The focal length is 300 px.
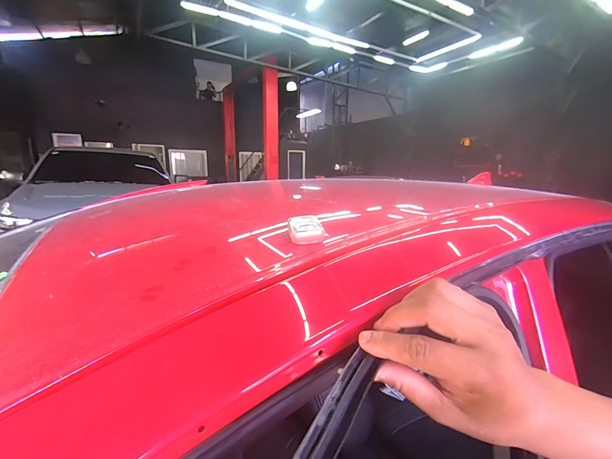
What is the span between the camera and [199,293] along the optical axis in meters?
0.26

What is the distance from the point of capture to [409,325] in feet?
0.72

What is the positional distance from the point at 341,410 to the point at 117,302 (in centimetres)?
21.3

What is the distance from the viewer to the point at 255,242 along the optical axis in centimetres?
35.7

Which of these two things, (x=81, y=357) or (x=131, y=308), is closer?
(x=81, y=357)

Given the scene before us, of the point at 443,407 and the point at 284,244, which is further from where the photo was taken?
the point at 284,244

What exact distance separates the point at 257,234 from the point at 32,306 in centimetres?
22.9

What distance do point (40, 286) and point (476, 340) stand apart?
0.42 m

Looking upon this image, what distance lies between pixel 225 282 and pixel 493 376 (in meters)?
0.22

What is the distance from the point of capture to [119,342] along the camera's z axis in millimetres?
220

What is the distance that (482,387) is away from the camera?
7.39 inches

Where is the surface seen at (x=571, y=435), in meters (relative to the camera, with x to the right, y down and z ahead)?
(0.192, 0.149, 0.215)

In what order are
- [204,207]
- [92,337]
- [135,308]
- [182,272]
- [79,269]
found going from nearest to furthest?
1. [92,337]
2. [135,308]
3. [182,272]
4. [79,269]
5. [204,207]

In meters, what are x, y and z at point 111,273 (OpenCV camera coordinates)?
(-0.210, 0.047, 0.322)

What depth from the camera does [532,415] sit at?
205mm

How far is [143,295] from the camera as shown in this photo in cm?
26.9

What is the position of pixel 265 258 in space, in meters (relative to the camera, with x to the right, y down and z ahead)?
(-0.044, 0.031, 0.322)

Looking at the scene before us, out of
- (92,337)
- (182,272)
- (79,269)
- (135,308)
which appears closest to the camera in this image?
(92,337)

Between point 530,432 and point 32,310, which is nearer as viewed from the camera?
point 530,432

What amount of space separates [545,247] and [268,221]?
1.393 feet

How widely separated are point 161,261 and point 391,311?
0.813ft

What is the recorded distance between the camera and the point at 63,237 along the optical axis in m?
0.50

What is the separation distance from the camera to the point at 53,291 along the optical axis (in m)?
0.30
